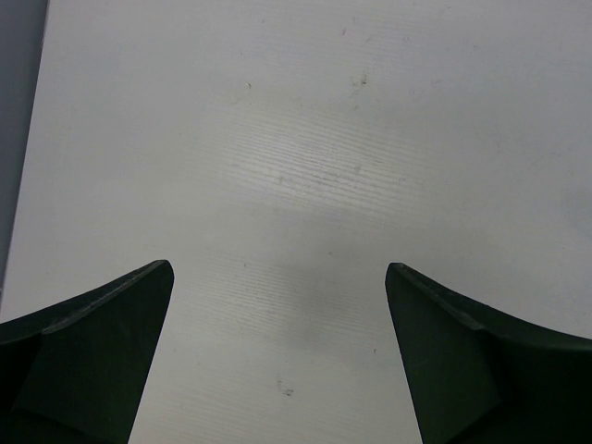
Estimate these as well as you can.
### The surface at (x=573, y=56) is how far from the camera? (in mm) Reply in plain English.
The surface at (x=573, y=56) appears at a camera distance of 280 mm.

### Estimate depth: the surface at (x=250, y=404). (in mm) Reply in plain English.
The depth at the surface at (x=250, y=404) is 323 mm.

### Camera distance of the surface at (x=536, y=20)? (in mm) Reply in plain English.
From where the picture was taken, the surface at (x=536, y=20) is about 281 mm away.

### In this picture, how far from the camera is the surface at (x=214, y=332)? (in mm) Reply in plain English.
The depth of the surface at (x=214, y=332) is 322 mm.

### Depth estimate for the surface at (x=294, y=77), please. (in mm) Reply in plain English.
From the lens, the surface at (x=294, y=77) is about 302 mm away.

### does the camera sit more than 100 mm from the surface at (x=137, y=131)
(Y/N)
Y

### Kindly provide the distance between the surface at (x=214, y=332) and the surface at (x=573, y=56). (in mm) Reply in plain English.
The surface at (x=573, y=56) lies at a distance from the surface at (x=214, y=332) of about 371 mm.

